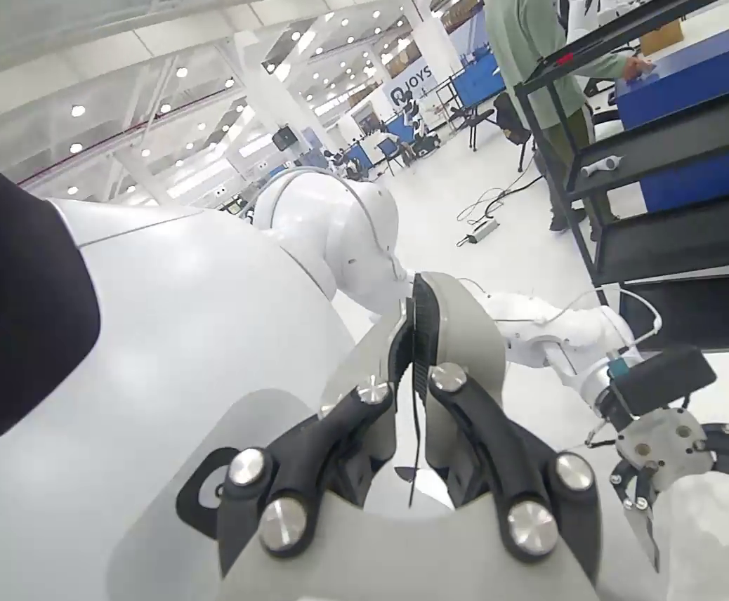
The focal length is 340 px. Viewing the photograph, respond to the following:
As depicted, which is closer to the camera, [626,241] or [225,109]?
[626,241]

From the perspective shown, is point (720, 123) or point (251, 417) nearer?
point (251, 417)

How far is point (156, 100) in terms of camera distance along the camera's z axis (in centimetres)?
424.1

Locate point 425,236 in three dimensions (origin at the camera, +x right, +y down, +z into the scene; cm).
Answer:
(64.4, -63.9, 335.4)

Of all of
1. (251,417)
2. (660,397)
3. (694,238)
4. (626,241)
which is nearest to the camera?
(251,417)

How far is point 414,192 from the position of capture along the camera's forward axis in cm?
445.2

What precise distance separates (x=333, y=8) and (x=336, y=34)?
582 mm

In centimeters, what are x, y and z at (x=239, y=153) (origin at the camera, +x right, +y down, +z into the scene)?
(-191.9, -231.3, 542.8)

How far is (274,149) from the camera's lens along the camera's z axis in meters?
5.385

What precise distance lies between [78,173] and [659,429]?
19.075 feet

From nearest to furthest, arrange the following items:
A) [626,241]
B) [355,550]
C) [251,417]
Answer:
[355,550]
[251,417]
[626,241]

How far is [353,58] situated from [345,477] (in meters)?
6.823

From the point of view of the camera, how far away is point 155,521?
131mm

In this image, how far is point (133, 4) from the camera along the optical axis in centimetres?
325.1

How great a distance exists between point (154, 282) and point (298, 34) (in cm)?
633.6

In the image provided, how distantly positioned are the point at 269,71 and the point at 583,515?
20.224 feet

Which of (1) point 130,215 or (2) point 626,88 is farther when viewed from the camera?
(2) point 626,88

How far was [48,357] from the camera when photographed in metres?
0.143

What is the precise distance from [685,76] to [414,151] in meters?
4.326

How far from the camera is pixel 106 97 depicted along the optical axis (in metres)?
3.785

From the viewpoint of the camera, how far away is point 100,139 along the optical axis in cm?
425.7

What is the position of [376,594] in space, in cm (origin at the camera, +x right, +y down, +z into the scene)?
(0.2, 4.7, 5.2)

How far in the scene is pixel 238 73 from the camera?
455.7cm
